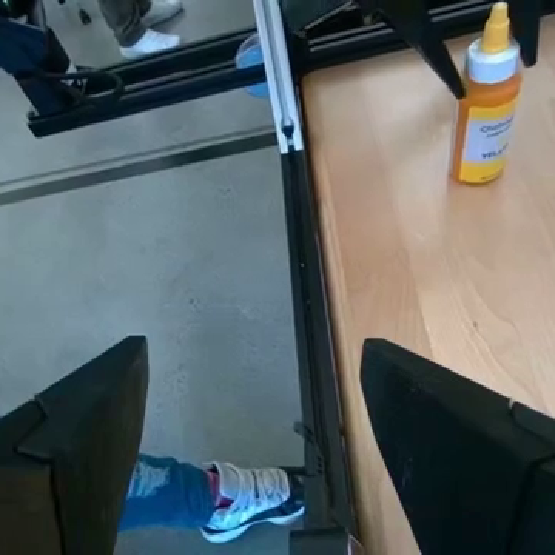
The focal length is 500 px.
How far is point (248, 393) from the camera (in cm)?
122.3
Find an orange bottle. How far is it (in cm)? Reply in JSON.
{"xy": [484, 116], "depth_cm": 30.2}
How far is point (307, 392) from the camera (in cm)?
29.7
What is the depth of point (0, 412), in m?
1.414
